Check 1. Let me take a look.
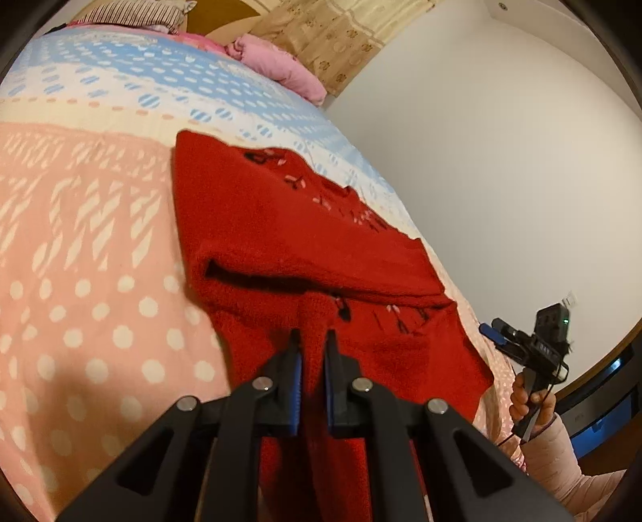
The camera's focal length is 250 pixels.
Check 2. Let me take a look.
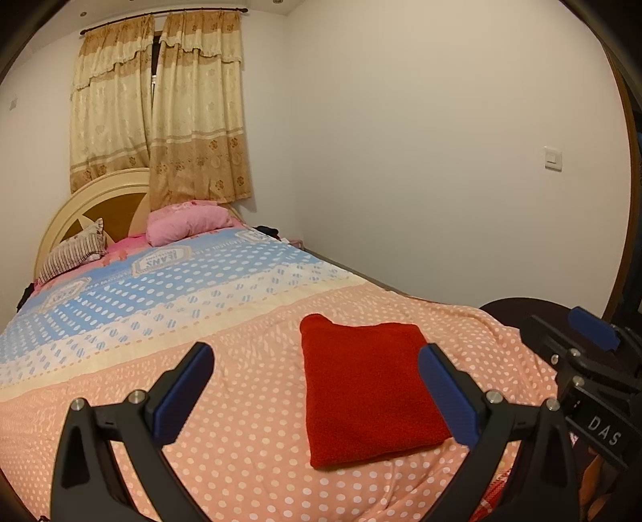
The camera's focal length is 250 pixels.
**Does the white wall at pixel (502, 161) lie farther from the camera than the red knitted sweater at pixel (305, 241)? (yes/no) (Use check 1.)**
Yes.

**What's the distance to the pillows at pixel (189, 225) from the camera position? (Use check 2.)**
It's roughly 1.326 meters from the lens.

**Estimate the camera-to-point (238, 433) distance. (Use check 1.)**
About 0.055 meters.

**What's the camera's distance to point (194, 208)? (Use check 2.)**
I'd say 1.445 meters.

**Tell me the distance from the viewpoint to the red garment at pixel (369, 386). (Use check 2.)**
About 0.298 meters.

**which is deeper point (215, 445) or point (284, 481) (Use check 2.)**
Probably point (215, 445).

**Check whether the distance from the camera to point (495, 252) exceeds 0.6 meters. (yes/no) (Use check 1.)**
Yes.

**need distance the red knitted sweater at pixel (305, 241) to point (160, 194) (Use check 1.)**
The distance is about 0.109 meters.

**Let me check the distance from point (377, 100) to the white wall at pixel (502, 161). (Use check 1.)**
I get 1.181 meters.

